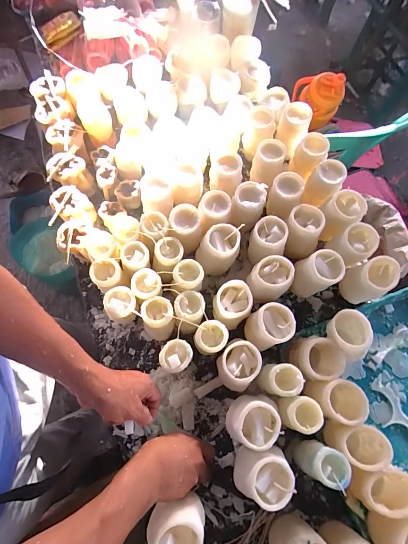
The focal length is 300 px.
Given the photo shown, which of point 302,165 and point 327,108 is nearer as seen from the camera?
point 302,165

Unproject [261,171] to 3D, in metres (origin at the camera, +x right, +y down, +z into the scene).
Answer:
(0.117, -0.205, 0.607)

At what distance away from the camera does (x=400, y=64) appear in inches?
66.05

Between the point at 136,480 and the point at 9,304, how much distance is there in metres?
0.265

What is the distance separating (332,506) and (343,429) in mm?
140

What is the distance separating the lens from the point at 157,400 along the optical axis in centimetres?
46.4

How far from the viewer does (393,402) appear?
0.541 m

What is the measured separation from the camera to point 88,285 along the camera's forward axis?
0.588m

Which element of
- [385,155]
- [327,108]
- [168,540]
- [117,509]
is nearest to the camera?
[117,509]

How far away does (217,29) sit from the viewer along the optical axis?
2.517ft

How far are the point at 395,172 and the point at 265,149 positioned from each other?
1.340m

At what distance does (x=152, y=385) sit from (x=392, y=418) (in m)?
0.432

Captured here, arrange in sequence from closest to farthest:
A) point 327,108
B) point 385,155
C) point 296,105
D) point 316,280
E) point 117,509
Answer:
point 117,509 → point 316,280 → point 296,105 → point 327,108 → point 385,155

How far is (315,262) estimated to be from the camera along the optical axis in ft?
1.702

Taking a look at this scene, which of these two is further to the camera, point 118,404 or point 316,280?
point 316,280

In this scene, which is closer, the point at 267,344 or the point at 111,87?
the point at 267,344

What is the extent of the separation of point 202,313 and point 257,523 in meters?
0.345

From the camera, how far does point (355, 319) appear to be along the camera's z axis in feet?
1.625

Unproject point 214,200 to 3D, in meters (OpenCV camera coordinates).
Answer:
(0.019, -0.134, 0.559)

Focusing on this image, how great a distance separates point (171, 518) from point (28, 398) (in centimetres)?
26.5

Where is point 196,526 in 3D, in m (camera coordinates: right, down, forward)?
(-0.010, 0.338, 0.395)

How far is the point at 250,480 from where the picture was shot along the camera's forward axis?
41.2 centimetres

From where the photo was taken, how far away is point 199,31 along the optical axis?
2.476 feet
